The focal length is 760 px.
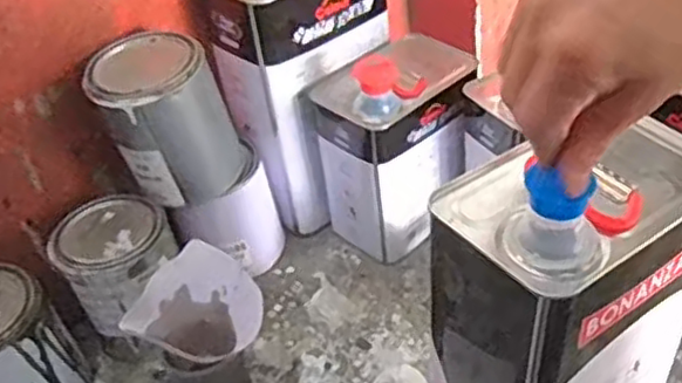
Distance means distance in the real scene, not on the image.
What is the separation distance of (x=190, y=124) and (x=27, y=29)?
0.494 feet

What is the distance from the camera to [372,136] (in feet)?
2.455

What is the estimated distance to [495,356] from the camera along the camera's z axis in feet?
2.028

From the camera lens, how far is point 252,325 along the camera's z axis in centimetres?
69.9

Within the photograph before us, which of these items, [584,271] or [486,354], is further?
[486,354]

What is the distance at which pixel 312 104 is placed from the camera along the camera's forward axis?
0.800 m

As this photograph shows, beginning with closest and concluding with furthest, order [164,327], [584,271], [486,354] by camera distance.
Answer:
[584,271] < [486,354] < [164,327]

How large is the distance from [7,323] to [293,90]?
335 mm

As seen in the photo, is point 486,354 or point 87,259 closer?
point 486,354

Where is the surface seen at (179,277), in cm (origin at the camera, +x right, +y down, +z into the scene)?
(-14.4, 7.9, 71.4)

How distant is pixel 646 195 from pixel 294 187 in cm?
51.2

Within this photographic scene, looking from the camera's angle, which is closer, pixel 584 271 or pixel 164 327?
pixel 584 271

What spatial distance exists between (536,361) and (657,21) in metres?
0.190

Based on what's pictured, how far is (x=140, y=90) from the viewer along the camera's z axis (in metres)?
0.694

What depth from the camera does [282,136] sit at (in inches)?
32.80

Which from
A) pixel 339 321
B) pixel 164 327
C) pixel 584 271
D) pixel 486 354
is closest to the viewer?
pixel 584 271

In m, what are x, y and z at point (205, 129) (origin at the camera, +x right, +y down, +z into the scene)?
(-0.126, -0.058, 0.757)

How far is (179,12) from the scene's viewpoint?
798mm

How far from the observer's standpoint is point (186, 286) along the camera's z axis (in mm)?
715

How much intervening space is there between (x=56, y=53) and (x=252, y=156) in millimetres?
212

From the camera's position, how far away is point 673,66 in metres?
0.294

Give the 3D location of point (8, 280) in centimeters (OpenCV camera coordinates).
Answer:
(-28.7, 8.0, 70.9)

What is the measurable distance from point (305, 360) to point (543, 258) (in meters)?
0.432
